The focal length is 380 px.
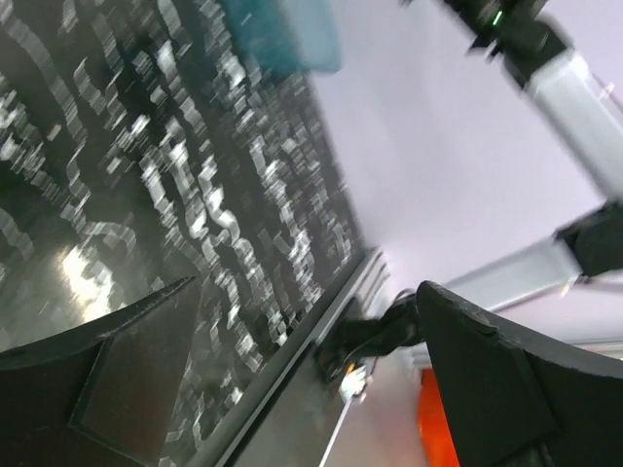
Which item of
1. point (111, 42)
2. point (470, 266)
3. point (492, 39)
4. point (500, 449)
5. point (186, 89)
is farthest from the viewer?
point (470, 266)

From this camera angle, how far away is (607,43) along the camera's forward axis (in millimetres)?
588

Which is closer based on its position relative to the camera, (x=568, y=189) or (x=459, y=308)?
(x=459, y=308)

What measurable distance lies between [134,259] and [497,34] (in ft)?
1.546

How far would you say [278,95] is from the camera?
607 millimetres

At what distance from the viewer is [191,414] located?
0.335 metres

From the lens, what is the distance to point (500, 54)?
0.461 metres

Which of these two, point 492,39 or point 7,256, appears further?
point 492,39

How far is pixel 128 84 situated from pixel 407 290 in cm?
72.2

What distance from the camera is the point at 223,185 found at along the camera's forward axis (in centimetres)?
44.0

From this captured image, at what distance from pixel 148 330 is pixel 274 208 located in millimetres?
431

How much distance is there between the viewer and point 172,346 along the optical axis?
115 millimetres

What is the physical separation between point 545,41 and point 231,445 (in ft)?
1.819

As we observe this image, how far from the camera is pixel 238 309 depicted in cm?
41.8

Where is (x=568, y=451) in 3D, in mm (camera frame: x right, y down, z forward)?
(43, 37, 64)

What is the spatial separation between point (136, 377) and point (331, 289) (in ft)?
1.781

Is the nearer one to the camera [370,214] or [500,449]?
[500,449]

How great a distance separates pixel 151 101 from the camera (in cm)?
37.1

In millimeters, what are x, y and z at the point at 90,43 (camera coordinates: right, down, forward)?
(-193, -168, 324)

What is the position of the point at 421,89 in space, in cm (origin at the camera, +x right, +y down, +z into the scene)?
(21.1, -28.5, 73.1)

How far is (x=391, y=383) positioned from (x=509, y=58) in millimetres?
608

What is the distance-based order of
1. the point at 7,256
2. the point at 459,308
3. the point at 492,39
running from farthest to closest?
the point at 492,39, the point at 7,256, the point at 459,308

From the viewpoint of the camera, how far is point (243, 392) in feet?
1.308
